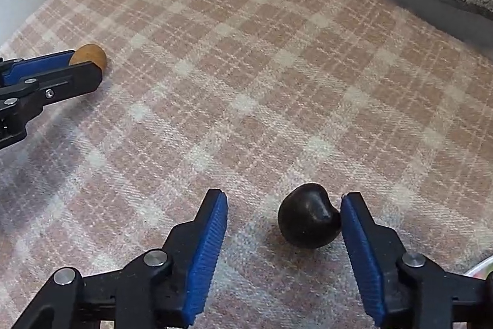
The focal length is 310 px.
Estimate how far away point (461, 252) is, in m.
0.126
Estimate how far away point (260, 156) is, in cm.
15.7
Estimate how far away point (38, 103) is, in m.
0.129
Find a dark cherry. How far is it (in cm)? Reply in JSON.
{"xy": [308, 217], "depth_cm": 12.1}
